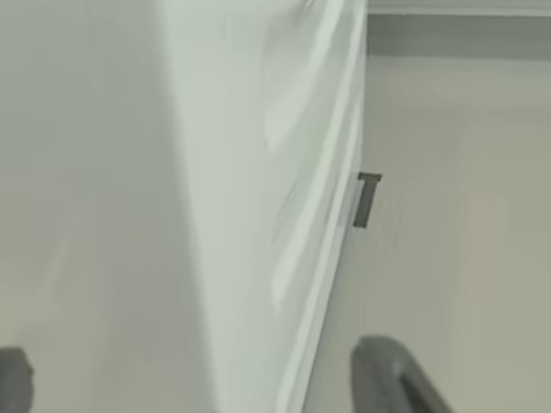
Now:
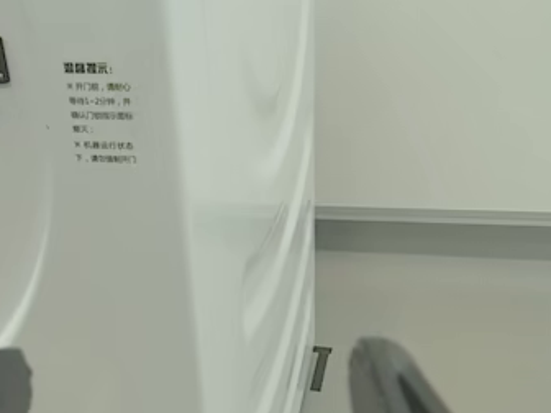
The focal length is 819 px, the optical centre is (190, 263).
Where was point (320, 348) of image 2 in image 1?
[367, 174]
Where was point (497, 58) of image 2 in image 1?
out of view
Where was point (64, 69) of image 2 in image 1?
out of view
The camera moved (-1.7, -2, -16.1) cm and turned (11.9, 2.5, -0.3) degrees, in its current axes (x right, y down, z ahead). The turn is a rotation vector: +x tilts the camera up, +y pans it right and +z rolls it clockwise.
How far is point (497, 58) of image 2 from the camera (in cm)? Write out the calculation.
In image 1: out of view, so can't triangulate
Estimated depth ≈ 91.4 cm
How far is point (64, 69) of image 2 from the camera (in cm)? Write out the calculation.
In image 1: out of view, so can't triangulate
Estimated depth ≈ 33.8 cm
